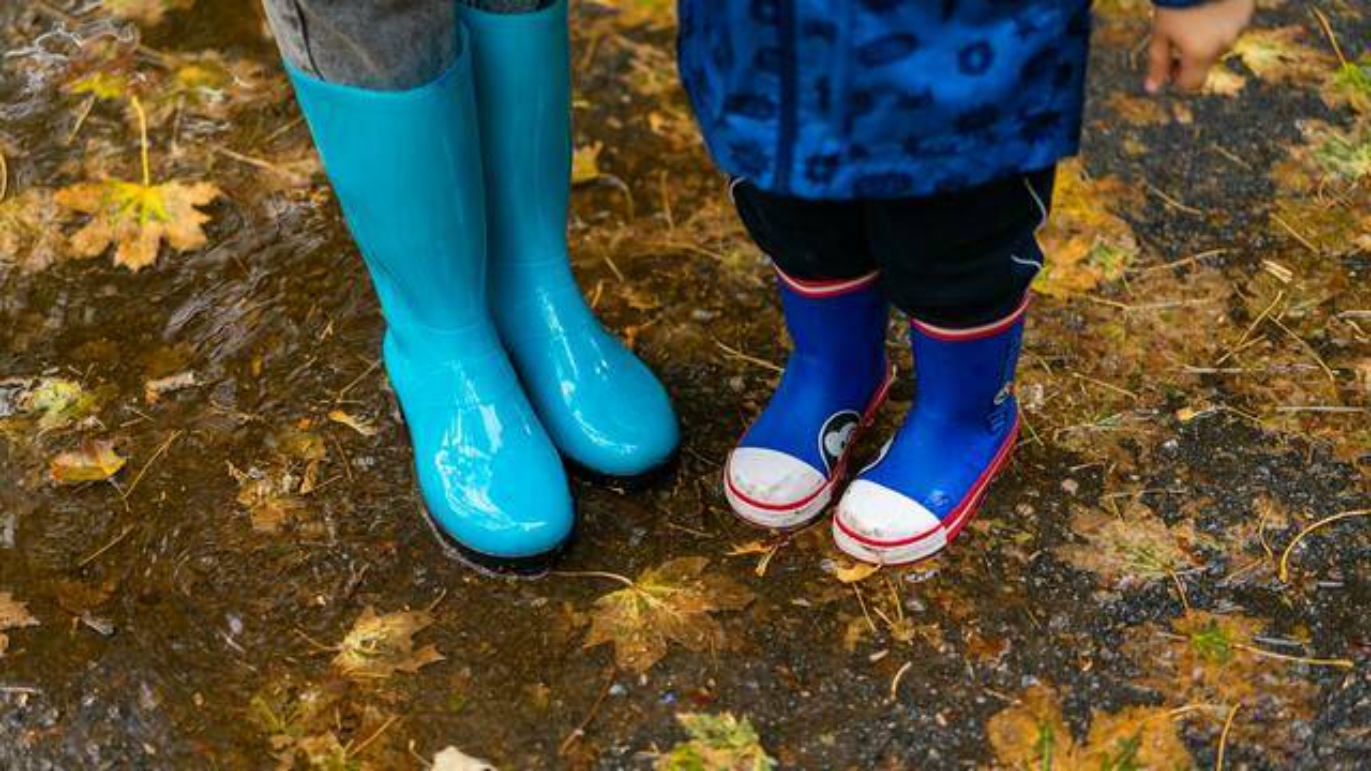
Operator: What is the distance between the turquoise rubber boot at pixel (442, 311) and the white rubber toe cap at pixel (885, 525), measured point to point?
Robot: Around 33 centimetres.
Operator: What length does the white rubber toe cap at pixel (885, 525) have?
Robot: Around 8 centimetres.
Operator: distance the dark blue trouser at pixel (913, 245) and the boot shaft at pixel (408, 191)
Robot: Around 31 centimetres.
